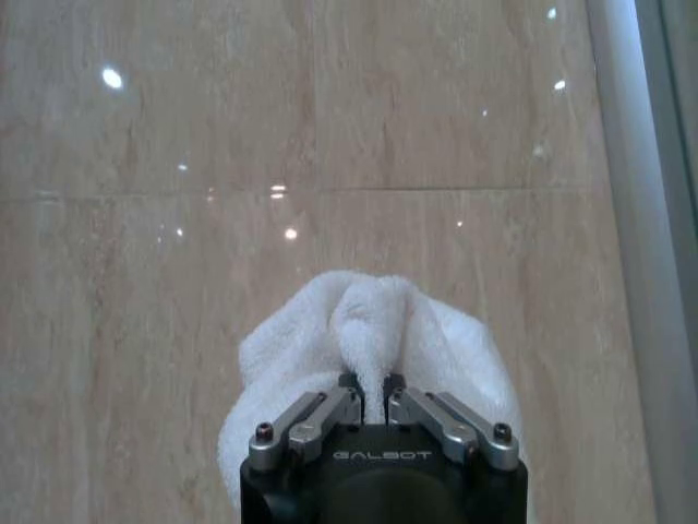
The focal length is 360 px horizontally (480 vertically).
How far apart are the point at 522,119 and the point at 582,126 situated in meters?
0.061

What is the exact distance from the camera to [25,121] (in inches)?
11.27

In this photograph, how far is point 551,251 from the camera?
0.321 metres

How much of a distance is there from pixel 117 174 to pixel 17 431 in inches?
6.28

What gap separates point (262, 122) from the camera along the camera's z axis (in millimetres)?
307

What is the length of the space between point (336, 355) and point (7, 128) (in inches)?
11.95

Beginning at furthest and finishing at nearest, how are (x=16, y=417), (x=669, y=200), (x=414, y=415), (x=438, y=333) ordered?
(x=669, y=200) > (x=16, y=417) > (x=438, y=333) > (x=414, y=415)

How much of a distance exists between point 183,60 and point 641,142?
40.9 cm

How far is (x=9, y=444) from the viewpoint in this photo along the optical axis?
10.08 inches

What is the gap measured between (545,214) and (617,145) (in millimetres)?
85

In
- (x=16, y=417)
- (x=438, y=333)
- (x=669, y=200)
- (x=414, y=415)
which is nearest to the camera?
(x=414, y=415)

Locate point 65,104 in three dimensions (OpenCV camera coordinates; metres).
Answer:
(-0.239, -0.100, 0.291)

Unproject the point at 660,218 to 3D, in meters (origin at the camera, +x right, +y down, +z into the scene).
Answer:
(0.264, -0.030, 0.304)

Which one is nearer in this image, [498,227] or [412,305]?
[412,305]

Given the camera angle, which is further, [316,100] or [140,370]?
[316,100]

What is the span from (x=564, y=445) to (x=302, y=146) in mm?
296

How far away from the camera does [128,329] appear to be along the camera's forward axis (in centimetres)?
27.5

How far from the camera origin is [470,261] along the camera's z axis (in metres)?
0.311

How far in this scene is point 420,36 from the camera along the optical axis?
334mm

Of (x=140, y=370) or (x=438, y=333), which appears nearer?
(x=438, y=333)

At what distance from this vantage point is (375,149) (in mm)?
315

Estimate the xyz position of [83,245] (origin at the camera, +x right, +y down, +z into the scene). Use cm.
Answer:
(-21.5, -1.2, 27.9)

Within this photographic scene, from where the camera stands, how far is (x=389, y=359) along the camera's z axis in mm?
194
